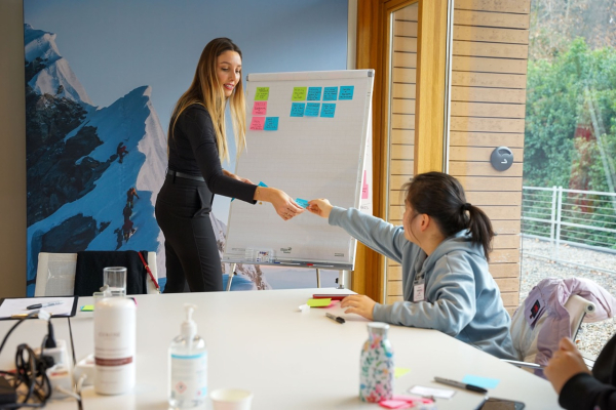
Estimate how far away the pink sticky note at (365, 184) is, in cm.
371.1
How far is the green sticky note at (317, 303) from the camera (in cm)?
211.3
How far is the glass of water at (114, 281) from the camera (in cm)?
178.7
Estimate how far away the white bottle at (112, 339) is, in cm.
120.9
